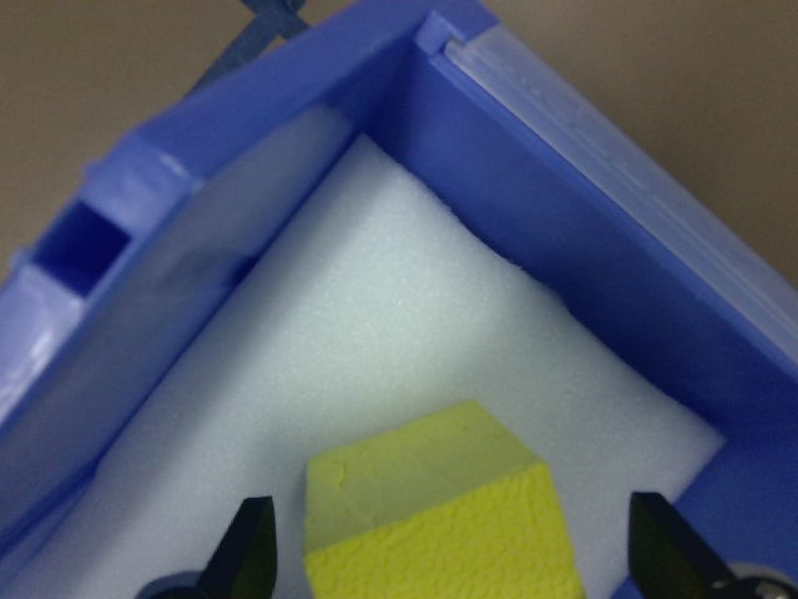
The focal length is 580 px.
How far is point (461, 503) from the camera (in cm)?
13.1
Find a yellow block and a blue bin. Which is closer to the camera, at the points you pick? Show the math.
Yellow block: at (439, 506), depth ≈ 13.0 cm
Blue bin: at (170, 219), depth ≈ 7.7 cm
Compare the depths: 7.7 < 13.0
Closer to the camera: blue bin
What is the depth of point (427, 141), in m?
0.173
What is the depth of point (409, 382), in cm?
18.7
